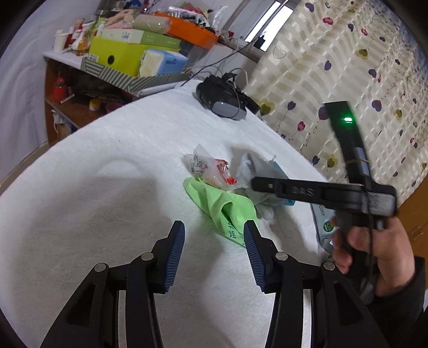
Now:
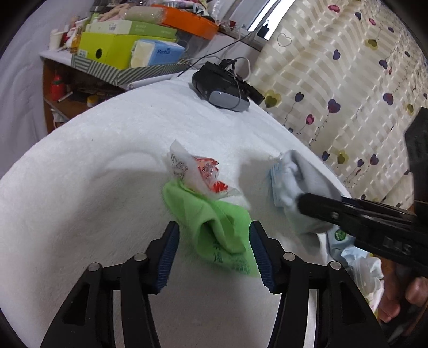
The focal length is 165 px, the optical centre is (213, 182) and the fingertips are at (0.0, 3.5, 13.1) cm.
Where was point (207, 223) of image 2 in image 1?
[224, 207]
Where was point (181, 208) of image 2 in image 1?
[204, 197]
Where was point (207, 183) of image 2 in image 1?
[223, 177]
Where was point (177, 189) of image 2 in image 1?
[199, 182]
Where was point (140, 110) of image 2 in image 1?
[156, 117]
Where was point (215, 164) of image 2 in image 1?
[226, 164]
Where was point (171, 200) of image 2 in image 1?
[193, 192]
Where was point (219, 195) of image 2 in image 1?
[232, 187]
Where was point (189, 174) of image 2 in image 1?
[208, 171]
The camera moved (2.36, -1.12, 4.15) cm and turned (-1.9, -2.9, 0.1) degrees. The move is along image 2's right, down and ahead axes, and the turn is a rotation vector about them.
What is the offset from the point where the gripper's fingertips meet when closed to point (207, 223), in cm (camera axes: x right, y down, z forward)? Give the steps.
Same point in image 1: (224, 207)
Lens distortion: small
Corrected for the turn = (224, 207) rotated by (1.9, 2.9, -0.1) degrees = (232, 202)
Shift in x = 232 - 207 = 25 px
Pixels from centre = 232 - 213 = 19 px
Depth = (focal length * move right - pixels from centre * move ahead) / shift = (165 * 2.36 - 19 * 4.15) / 25 = (389.4 - 78.85) / 25 = 310.55 / 25 = 12.4 cm
Right of the camera = (x - centre x) * depth / focal length = (207 - 213) * 12.4 / 165 = -0.5 cm
Down from the camera = (y - centre y) * depth / focal length = (223 - 182) * 12.4 / 165 = 3.1 cm
From the fingertips = (right, down, depth) - fingertips = (-0.5, 3.1, 12.4) - (0.0, 3.5, 13.1) = (-0.5, -0.4, -0.7) cm
Between the fingers? yes
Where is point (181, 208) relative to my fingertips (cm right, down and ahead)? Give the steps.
Same point in image 1: (204, 197)
Lens distortion: small
Corrected for the turn = (204, 197) rotated by (1.9, 2.9, -0.1) degrees = (212, 191)
Shift in x = 212 - 181 = 31 px
Pixels from centre = 212 - 213 = -1 px
Depth = (focal length * move right - pixels from centre * move ahead) / shift = (165 * 2.36 - (-1) * 4.15) / 31 = (389.4 - (-4.15)) / 31 = 393.55 / 31 = 12.7 cm
Right of the camera = (x - centre x) * depth / focal length = (181 - 213) * 12.7 / 165 = -2.5 cm
Down from the camera = (y - centre y) * depth / focal length = (208 - 182) * 12.7 / 165 = 2.0 cm
From the fingertips = (right, down, depth) - fingertips = (-2.5, 2.0, 12.7) - (0.0, 3.5, 13.1) = (-2.5, -1.5, -0.4) cm
Between the fingers? maybe
